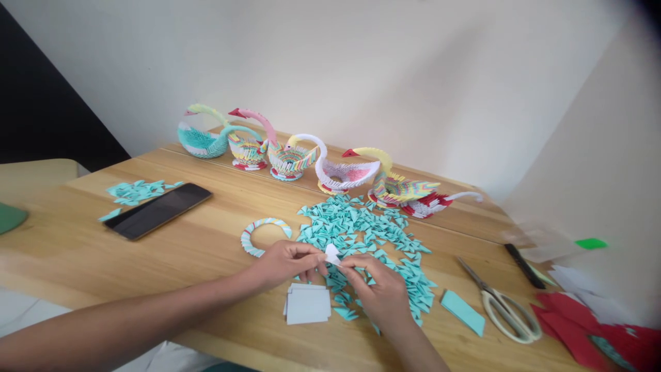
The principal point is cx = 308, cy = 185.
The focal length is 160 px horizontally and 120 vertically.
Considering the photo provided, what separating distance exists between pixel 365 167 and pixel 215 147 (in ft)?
1.354

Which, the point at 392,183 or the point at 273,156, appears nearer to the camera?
the point at 273,156

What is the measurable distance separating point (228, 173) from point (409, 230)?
1.758 ft

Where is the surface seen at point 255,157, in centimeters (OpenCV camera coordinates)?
(-14.8, -10.4, 45.1)

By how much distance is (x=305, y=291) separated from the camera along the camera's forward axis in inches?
10.53

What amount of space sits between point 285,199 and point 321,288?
0.249 metres

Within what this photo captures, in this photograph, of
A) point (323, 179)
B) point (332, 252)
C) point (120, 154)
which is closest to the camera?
point (332, 252)

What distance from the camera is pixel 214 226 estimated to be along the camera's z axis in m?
0.325

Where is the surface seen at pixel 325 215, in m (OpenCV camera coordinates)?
(0.041, 0.097, 0.387)

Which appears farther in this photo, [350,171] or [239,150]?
[350,171]

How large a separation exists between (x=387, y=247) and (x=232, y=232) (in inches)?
13.46

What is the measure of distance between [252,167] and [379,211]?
0.409 metres

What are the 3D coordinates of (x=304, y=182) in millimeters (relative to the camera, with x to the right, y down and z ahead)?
(-12, -11, 496)

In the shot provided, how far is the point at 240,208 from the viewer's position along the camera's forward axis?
373mm

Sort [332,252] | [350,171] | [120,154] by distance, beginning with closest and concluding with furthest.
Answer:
[332,252] < [350,171] < [120,154]

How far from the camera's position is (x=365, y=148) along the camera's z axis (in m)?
0.366

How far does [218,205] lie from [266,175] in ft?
0.561

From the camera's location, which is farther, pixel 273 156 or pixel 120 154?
pixel 120 154

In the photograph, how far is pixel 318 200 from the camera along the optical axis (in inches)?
17.37

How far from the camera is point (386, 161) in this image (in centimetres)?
38.4

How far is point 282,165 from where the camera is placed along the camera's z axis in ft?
1.397

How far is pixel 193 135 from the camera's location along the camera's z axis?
47.1cm

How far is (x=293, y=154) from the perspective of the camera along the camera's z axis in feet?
1.627
